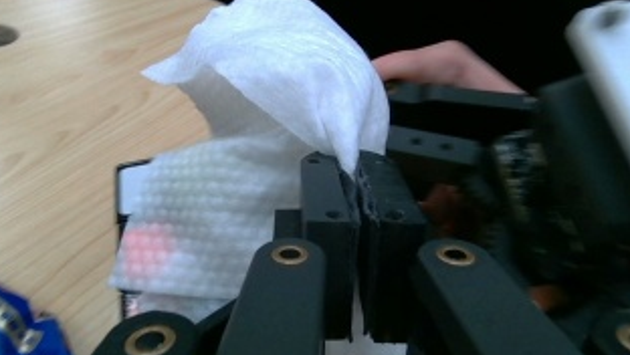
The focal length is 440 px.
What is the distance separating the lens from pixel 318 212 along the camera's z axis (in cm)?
8.4

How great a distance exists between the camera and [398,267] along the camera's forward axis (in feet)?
0.269

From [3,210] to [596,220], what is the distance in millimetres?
298

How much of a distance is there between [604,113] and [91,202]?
0.895ft

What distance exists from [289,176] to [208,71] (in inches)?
1.76

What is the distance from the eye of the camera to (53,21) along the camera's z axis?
43.5 centimetres

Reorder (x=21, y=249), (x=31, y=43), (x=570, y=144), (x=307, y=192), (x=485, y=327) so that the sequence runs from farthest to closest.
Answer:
1. (x=31, y=43)
2. (x=21, y=249)
3. (x=570, y=144)
4. (x=307, y=192)
5. (x=485, y=327)

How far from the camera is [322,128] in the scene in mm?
123

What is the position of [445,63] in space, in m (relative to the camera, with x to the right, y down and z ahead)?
(0.064, -0.057, 0.220)

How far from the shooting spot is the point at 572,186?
121mm

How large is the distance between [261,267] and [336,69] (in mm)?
77

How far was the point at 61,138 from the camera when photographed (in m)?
0.313

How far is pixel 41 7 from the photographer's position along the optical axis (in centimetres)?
45.4

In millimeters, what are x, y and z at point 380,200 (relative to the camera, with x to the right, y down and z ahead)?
(13, 5, 88)

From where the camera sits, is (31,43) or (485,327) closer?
(485,327)

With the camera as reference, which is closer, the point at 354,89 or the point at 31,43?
the point at 354,89

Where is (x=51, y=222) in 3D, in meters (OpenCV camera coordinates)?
(-0.159, 0.027, 0.258)

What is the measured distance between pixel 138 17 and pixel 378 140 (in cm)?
42.9

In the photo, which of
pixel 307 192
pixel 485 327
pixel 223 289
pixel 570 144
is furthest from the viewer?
pixel 223 289

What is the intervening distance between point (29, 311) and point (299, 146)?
158 millimetres

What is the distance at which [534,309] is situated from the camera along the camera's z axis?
61 mm

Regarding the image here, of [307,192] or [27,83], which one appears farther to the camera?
[27,83]

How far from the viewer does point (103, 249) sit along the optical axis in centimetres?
25.3
